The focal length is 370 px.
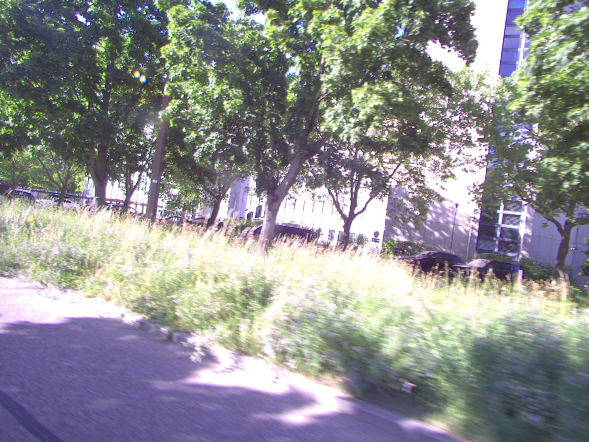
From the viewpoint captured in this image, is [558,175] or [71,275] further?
[558,175]

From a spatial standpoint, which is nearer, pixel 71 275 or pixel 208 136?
pixel 71 275

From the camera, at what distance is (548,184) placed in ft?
32.2

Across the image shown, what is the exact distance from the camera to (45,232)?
8.25 metres

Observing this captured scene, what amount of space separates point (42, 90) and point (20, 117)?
7.49 ft

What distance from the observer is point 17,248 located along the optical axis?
756 cm

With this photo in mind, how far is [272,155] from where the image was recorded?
14533 millimetres

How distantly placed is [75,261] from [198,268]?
258 centimetres

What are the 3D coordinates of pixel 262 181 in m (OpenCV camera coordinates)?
(-1.15, -1.39, 13.77)

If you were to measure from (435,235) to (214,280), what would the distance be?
1189 inches

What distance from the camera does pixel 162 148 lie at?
59.8 feet

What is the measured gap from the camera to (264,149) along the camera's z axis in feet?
45.2

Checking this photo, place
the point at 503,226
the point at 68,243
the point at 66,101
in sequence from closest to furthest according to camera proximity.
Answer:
the point at 68,243, the point at 66,101, the point at 503,226

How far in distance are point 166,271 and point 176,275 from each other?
0.69 metres

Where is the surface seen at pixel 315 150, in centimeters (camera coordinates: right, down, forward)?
(77, -244, 1342)

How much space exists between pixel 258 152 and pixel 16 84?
30.9 ft

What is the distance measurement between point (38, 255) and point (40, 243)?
1114mm

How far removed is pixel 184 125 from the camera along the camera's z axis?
13.2 m

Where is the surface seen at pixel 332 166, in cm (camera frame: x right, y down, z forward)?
(129, -177, 1261)

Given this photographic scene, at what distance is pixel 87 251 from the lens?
24.1 feet

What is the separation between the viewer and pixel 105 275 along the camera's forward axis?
6.22 m

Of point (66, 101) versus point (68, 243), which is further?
point (66, 101)

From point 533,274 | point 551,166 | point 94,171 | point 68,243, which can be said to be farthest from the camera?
point 533,274
